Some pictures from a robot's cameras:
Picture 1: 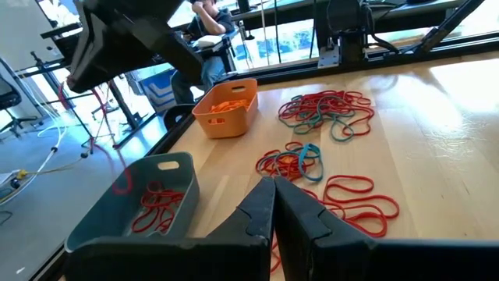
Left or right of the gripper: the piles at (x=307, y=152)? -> right
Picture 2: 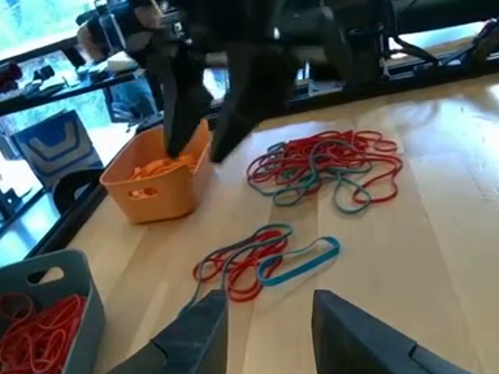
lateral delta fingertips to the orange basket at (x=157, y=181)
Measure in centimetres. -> left 9
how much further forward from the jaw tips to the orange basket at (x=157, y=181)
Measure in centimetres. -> 33
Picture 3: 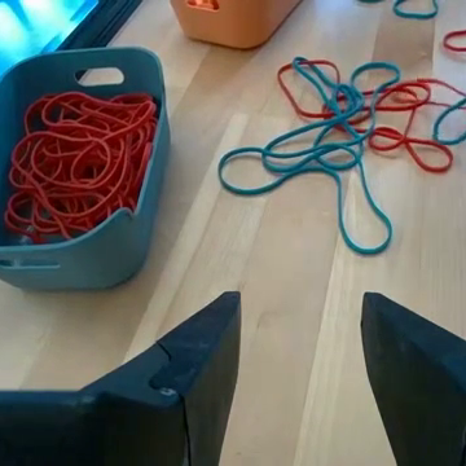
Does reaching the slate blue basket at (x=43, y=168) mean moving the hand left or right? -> left
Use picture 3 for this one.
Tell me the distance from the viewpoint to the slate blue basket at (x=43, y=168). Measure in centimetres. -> 26
